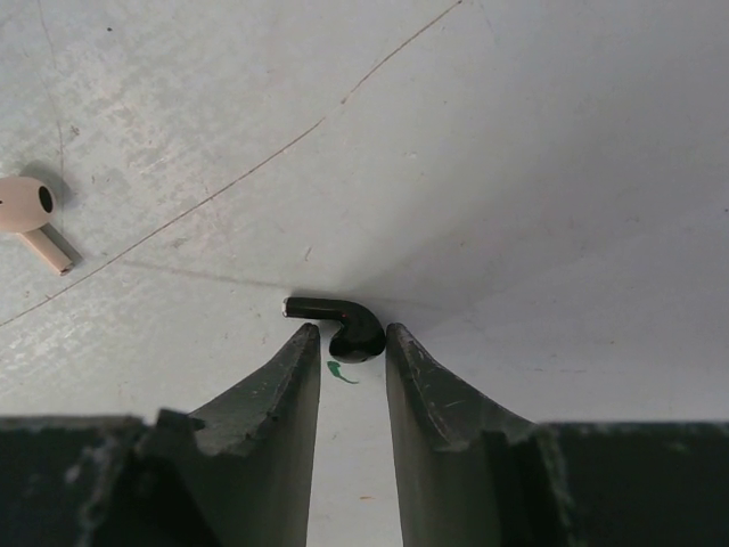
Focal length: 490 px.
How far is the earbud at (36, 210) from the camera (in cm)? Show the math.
True span: about 1.5 cm
Opposite edges: (19, 236), (50, 191)
Span in pixels = sqrt((50 - 19)^2 + (236 - 191)^2) = 55 px
Depth = focal length * true span / span in pixels = 490 * 1.5 / 55 = 13.4 cm
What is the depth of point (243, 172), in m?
0.131
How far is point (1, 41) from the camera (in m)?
0.120
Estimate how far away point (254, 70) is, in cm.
11.8
